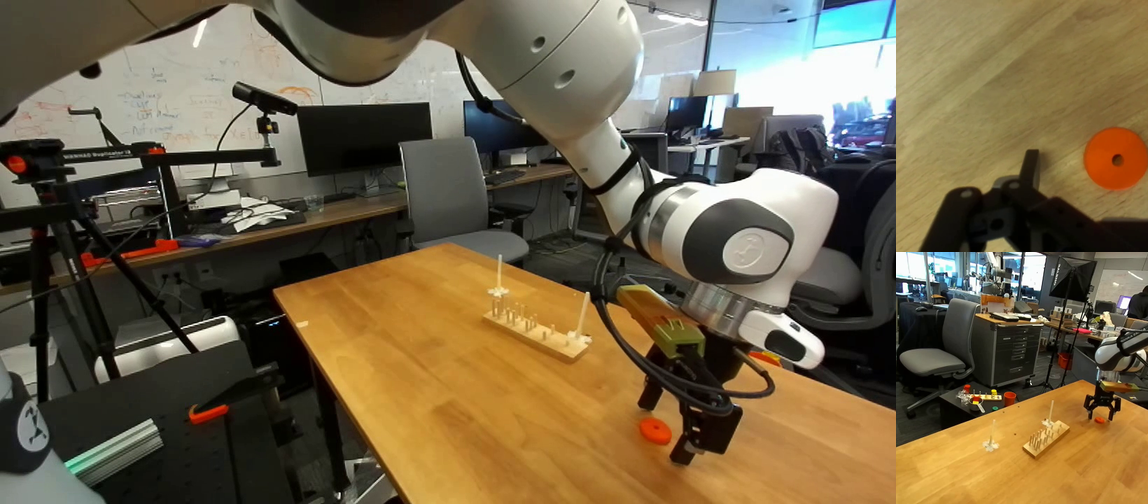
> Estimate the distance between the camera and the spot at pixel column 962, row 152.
About 0.17 m
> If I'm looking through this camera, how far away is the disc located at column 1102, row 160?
About 0.15 m
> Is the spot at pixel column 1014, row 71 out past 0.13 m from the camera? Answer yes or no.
Yes
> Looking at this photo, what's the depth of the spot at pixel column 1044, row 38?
About 0.16 m
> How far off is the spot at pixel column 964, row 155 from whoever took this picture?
About 0.17 m
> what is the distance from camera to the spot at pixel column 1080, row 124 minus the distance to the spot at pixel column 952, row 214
About 0.06 m
